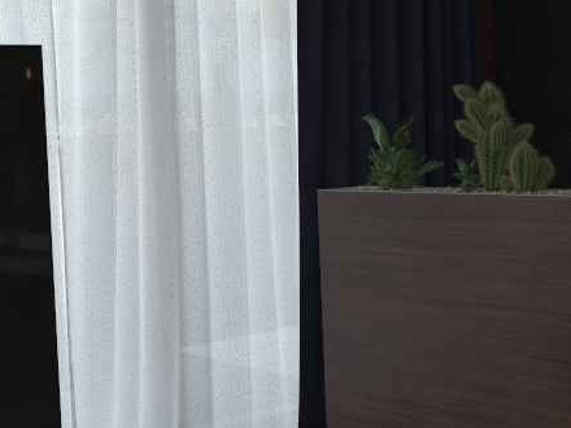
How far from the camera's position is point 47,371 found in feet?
6.08

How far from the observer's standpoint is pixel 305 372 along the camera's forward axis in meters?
3.99

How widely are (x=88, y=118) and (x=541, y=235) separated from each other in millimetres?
1493

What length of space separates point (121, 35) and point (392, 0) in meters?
1.11

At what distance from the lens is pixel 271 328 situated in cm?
392

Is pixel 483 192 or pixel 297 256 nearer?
pixel 483 192

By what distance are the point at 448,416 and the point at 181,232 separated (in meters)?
1.23

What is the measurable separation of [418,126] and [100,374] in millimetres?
1539

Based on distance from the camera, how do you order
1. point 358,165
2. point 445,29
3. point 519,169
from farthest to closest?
point 445,29 > point 358,165 > point 519,169

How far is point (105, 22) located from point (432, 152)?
1483mm

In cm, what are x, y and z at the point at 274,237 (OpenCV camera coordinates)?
(-4, 8, 398)

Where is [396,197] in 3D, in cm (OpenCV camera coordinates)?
(27, -4, 286)

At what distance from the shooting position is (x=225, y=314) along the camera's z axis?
12.5ft

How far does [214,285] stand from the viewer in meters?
3.82

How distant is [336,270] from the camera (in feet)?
9.96

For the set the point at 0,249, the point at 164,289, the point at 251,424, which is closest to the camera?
the point at 0,249

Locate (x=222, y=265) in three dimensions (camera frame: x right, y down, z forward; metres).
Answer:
(-0.21, 0.17, 3.81)

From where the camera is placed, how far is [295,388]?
13.2 feet

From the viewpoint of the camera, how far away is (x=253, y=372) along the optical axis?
3932 millimetres

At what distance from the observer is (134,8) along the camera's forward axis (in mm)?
3512

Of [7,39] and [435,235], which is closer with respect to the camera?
[435,235]

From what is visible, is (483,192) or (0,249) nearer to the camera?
(0,249)

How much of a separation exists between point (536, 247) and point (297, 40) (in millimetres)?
1573
